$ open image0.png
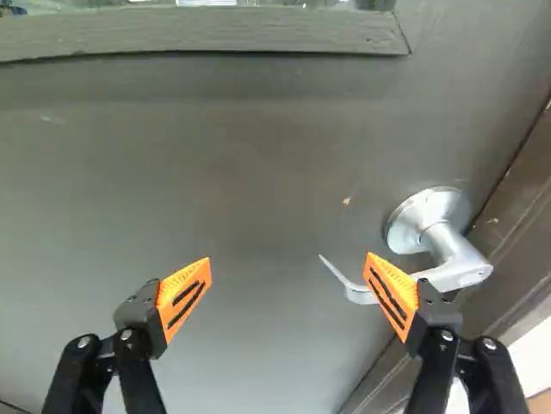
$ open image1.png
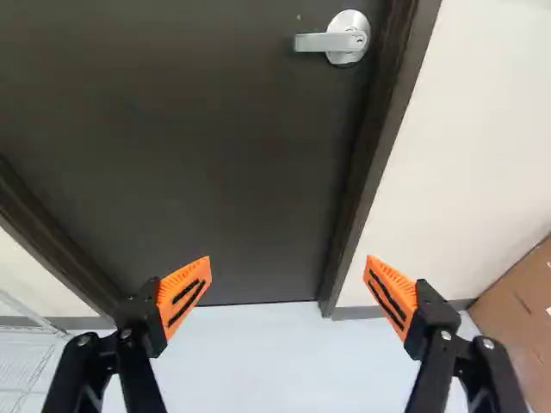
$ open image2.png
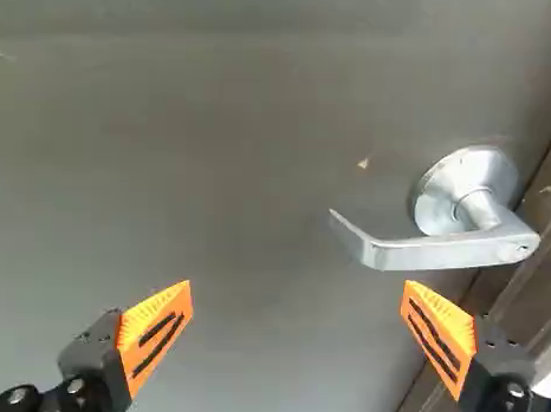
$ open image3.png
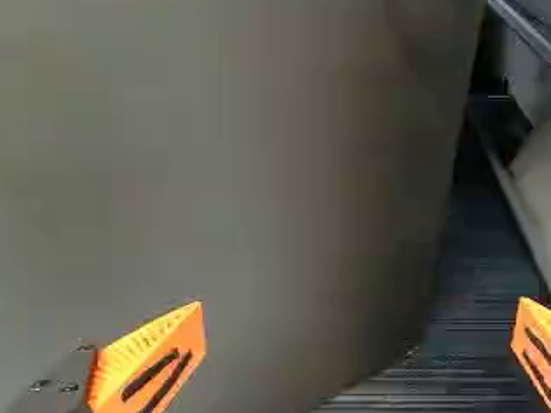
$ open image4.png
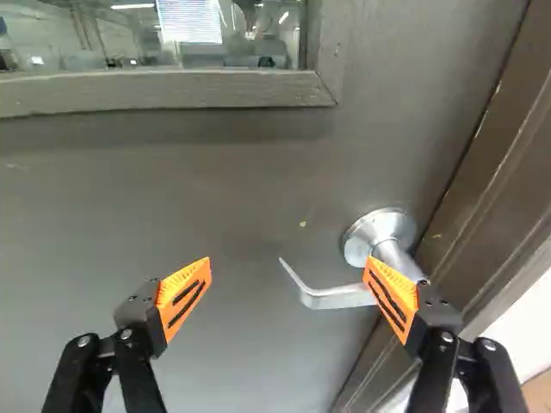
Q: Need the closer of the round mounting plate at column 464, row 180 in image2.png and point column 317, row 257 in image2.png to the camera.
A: the round mounting plate at column 464, row 180 in image2.png
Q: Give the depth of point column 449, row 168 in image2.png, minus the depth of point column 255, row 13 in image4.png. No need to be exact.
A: 0.09 m
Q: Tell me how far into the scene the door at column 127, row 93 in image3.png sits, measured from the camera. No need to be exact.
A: 0.49 m
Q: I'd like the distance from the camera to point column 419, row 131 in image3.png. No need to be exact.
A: 0.68 m
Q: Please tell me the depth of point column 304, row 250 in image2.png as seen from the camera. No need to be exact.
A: 0.26 m
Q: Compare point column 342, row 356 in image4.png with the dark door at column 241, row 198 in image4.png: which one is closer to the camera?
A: the dark door at column 241, row 198 in image4.png
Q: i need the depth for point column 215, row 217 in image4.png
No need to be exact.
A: 0.19 m
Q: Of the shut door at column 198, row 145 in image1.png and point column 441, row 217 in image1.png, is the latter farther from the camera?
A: yes
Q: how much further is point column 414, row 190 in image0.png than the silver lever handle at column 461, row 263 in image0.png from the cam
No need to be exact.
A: 0.03 m
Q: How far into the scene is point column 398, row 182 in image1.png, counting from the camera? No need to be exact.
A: 0.51 m
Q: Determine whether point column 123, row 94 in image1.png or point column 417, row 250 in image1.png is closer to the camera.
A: point column 123, row 94 in image1.png
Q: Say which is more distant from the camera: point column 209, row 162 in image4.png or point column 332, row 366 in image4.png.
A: point column 332, row 366 in image4.png
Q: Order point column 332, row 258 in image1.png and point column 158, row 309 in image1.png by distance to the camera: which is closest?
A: point column 158, row 309 in image1.png
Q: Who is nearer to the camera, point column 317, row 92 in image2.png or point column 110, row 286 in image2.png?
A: point column 317, row 92 in image2.png
